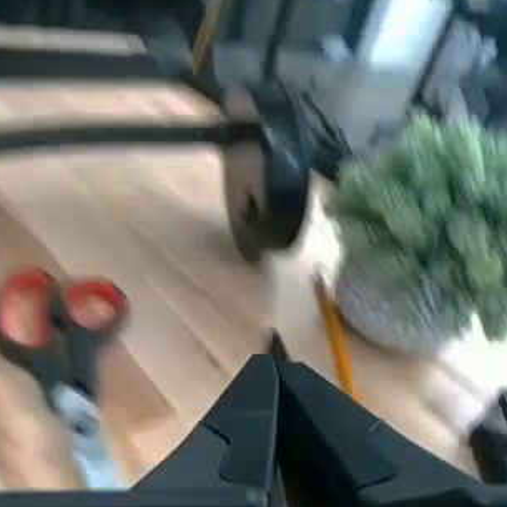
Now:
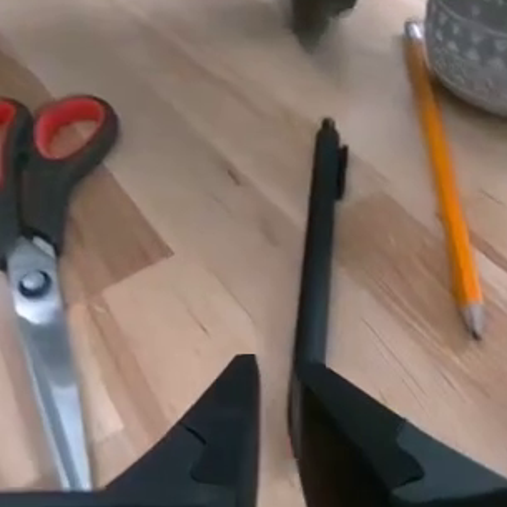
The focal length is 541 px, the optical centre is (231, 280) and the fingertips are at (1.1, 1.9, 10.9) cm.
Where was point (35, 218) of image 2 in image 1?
[77, 372]
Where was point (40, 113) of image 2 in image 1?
[67, 287]
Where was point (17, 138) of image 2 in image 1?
[50, 304]
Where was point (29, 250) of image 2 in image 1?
[73, 395]
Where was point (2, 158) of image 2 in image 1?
[42, 318]
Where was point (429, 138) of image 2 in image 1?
[337, 352]
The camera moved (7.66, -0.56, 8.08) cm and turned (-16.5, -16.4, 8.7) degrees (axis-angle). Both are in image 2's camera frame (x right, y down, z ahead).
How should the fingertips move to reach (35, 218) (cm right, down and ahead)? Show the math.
Same point in image 1: (77, 372)
Lens distortion: small
With the camera's turn undone = (77, 372) rotated by (16.5, 16.4, -8.7) degrees = (240, 224)
Disparity in x = 240 - 35 = 205 px
Pixels from centre = 240 - 231 = 9 px
Depth = (focal length * move right - pixels from centre * move ahead) / disparity = (541 * 7.66 - 9 * 8.08) / 205 = (4144.06 - 72.72) / 205 = 4071.34 / 205 = 19.9 cm
Right of the camera = (x - centre x) * depth / focal length = (35 - 231) * 19.9 / 541 = -7.2 cm
Down from the camera = (y - centre y) * depth / focal length = (218 - 280) * 19.9 / 541 = -2.3 cm
Offset = (right, down, depth) - fingertips = (-7.2, -2.3, 19.9) - (1.1, 1.9, 10.9) = (-8.3, -4.2, 9.0) cm
Between the fingers? no
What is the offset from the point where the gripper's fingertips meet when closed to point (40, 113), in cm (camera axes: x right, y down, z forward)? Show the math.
Same point in image 1: (67, 287)
Lens distortion: small
With the camera's turn undone = (67, 287) rotated by (16.5, 16.4, -8.7) degrees = (215, 143)
Disparity in x = 215 - 40 = 175 px
Pixels from centre = 215 - 231 = -16 px
Depth = (focal length * move right - pixels from centre * move ahead) / disparity = (541 * 7.66 - (-16) * 8.08) / 175 = (4144.06 - (-129.28)) / 175 = 4273.34 / 175 = 24.4 cm
Right of the camera = (x - centre x) * depth / focal length = (40 - 231) * 24.4 / 541 = -8.6 cm
Down from the camera = (y - centre y) * depth / focal length = (113 - 280) * 24.4 / 541 = -7.5 cm
Offset = (right, down, depth) - fingertips = (-8.6, -7.5, 24.4) - (1.1, 1.9, 10.9) = (-9.7, -9.4, 13.5) cm
Between the fingers? no
